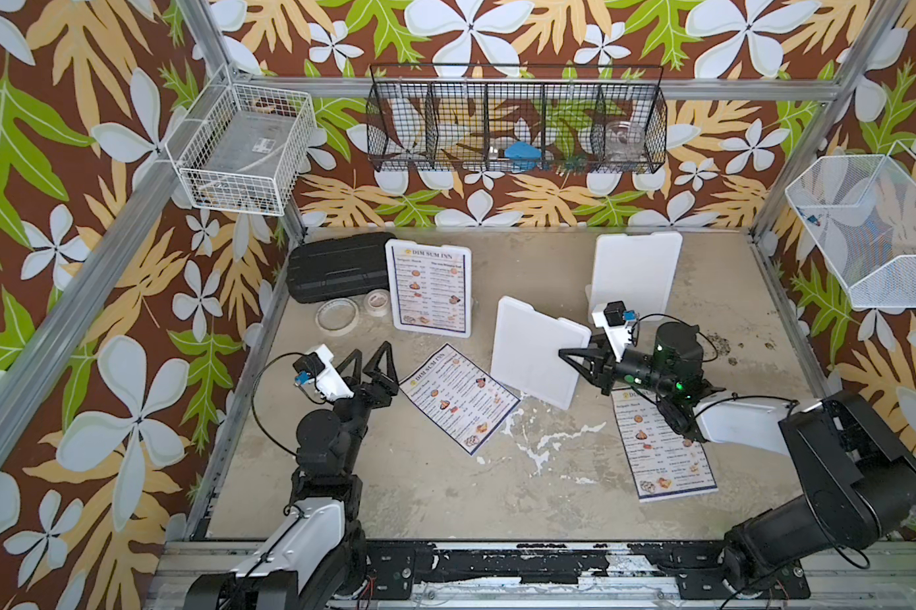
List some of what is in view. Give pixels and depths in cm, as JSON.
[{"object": "white wire basket", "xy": [240, 147], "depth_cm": 86.4}, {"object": "black plastic case", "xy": [320, 269], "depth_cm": 106.8}, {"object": "blue object in basket", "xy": [522, 155], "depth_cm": 95.8}, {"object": "black base rail", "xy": [386, 570], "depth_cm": 75.4}, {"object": "white mesh basket", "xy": [889, 233], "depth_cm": 84.1}, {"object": "black wire basket", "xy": [453, 116], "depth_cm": 101.1}]
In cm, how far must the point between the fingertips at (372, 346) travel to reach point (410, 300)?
18.5
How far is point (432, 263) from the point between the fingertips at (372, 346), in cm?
20.1
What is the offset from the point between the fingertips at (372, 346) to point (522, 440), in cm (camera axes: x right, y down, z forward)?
25.9, 18.3, 7.2
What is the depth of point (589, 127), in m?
1.00
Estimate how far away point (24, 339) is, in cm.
54.2
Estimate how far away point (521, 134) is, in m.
1.03
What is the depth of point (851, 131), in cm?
95.2
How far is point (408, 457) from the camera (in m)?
0.88
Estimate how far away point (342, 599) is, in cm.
72.7
